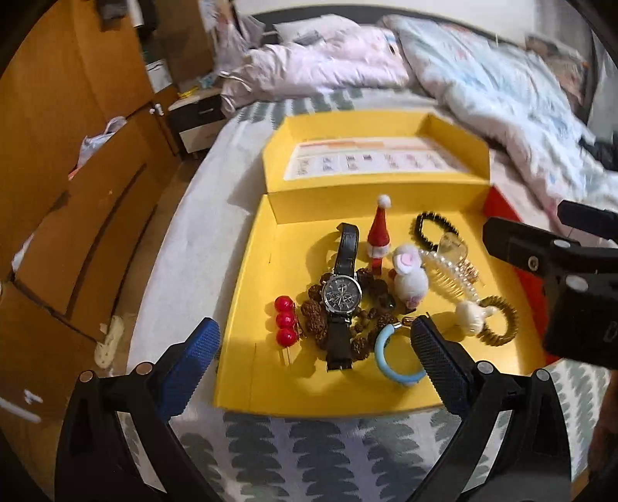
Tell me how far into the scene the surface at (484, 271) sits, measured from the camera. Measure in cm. 22.9 centimetres
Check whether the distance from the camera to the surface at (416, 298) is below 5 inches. No
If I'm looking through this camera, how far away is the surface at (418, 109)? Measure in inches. 21.7 inches
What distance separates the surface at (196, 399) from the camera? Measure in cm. 19.0 centimetres
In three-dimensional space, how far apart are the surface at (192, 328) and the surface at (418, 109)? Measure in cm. 74.2 centimetres
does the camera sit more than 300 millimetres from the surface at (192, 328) No
